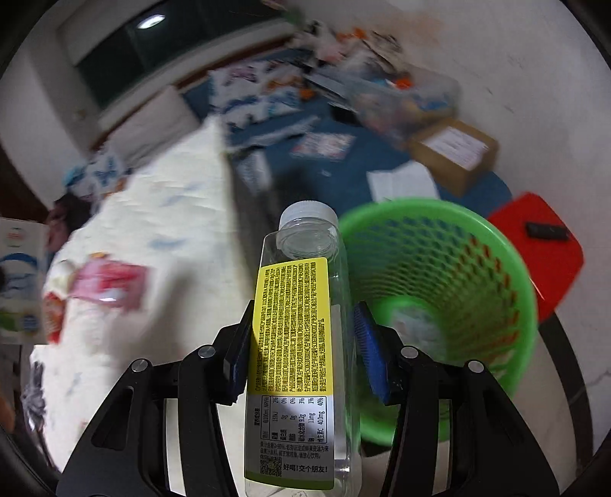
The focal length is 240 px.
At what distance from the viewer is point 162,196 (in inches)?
14.67

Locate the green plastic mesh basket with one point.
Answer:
(438,306)

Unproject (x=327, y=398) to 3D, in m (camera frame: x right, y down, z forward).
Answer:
(0.007, 0.052, 0.068)

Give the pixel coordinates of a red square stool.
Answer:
(542, 252)

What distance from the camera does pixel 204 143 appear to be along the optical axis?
41.4 cm

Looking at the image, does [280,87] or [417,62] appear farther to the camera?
[280,87]

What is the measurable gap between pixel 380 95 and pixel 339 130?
0.962 ft

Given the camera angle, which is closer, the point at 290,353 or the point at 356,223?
the point at 290,353

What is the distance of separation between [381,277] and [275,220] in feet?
1.395

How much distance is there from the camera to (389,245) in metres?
0.325

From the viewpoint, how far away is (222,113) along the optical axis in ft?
4.013

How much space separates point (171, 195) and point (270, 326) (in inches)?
14.80

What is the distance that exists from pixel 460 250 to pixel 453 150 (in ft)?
1.728

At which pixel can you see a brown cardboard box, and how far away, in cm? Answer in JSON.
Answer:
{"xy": [454, 152], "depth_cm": 60.4}

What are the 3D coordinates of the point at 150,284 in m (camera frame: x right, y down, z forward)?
(-0.204, 0.050, 0.254)

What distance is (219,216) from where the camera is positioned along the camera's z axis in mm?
287

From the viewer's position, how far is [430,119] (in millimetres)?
632

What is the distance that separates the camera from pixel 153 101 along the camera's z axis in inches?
41.35

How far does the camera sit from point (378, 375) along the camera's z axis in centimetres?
6.9

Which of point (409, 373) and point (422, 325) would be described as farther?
point (422, 325)
